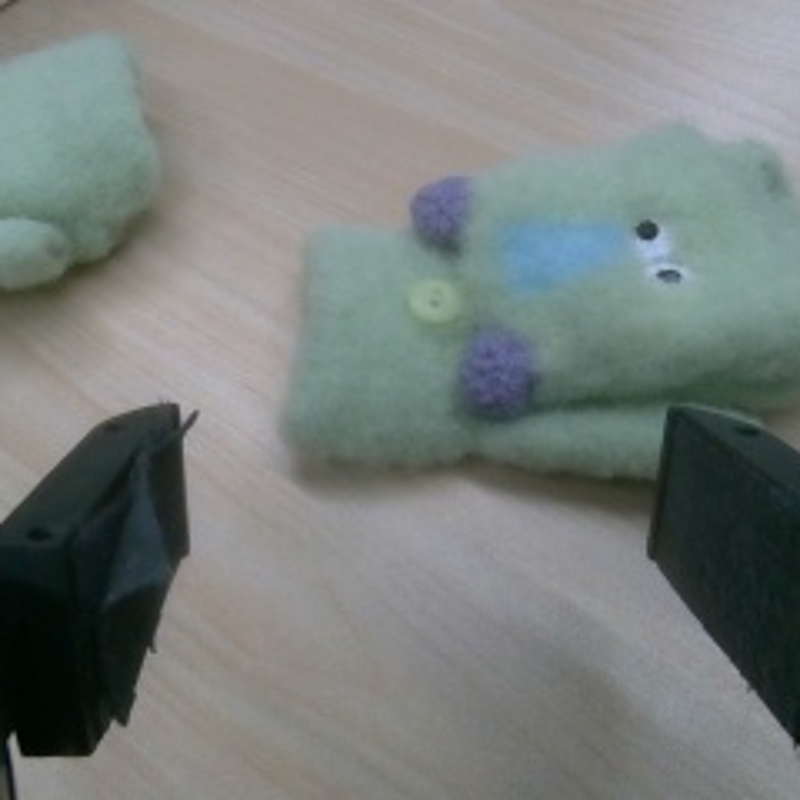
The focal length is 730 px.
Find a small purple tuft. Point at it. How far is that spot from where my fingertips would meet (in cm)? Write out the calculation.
Where the fingertips would meet: pixel (409, 442), depth: about 11.2 cm
Small purple tuft: pixel (445, 198), depth: about 15.7 cm
Ahead = object depth - fingertip depth = 15.7 - 11.2 = 4.5 cm
Right of the fingertips: about 1.1 cm
Down from the fingertips: about -5.0 cm
Total distance = sqrt(ahead^2 + right^2 + down^2) = sqrt(4.5^2 + 1.1^2 + (-5.0)^2) = 6.8 cm
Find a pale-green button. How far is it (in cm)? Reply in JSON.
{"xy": [435, 298], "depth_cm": 14.9}
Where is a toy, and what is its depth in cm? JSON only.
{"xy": [605, 285], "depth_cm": 13.6}
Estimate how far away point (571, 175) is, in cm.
15.1
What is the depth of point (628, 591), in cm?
13.1
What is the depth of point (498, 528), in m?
0.140
